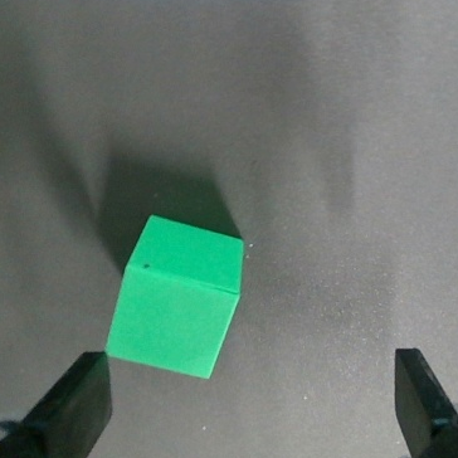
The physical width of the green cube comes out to 33 mm.
